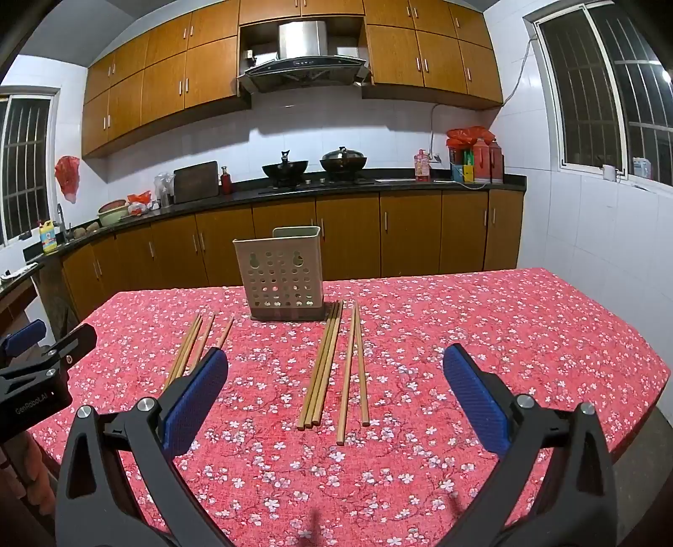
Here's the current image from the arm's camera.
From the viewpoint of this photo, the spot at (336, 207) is 147 cm away.
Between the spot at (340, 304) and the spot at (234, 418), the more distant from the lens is the spot at (340, 304).
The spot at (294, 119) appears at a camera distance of 174 cm.
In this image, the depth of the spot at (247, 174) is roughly 186 cm.
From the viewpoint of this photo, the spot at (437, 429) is 21 cm away.
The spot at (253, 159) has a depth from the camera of 182 cm.
